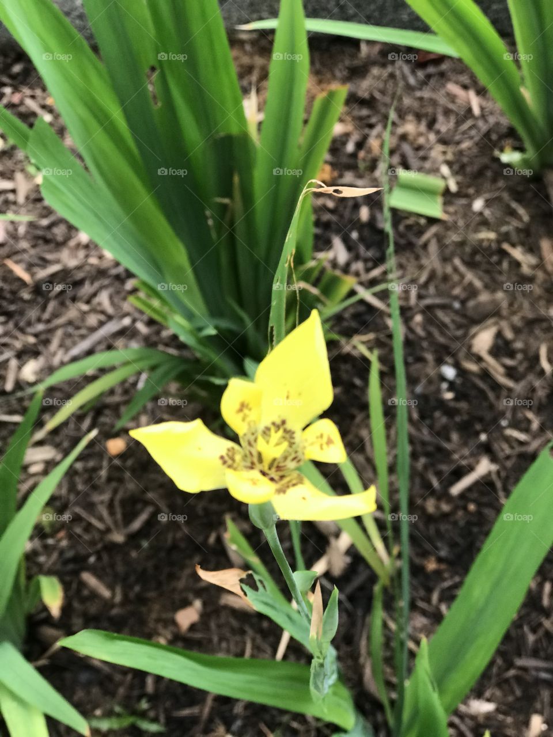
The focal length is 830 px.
Prompt: I want the one farther from the camera, the spot at pixel (362, 535) or the yellow flower. Return JSON.
Response: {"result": "spot at pixel (362, 535)"}

Prompt: How far back from the lens is the green grass blade at pixel (400, 441), in cm? Return JSON.
Response: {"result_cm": 43.5}

Prompt: The green grass blade at pixel (400, 441) is how far from the flower stem at pixel (286, 570), in cm? Return JSON.
Response: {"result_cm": 14.7}

Prompt: Which sits further from the lens, the broad green leaf blade at pixel (222, 673) or the flower stem at pixel (286, 570)? Return JSON.
Response: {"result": "broad green leaf blade"}

Prompt: Let me know the depth of the yellow petal at pixel (296, 376). Answer in cm. Return JSON.
Response: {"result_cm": 29.1}

Prompt: Taking depth into account, what's the distance between the broad green leaf blade at pixel (222, 673) and the yellow flower at pixel (265, 436), in cm? Return JSON.
Response: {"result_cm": 13.1}

Prompt: What depth does the camera see the spot at pixel (163, 607) at, in cm? Return JSON.
Response: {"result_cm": 53.4}

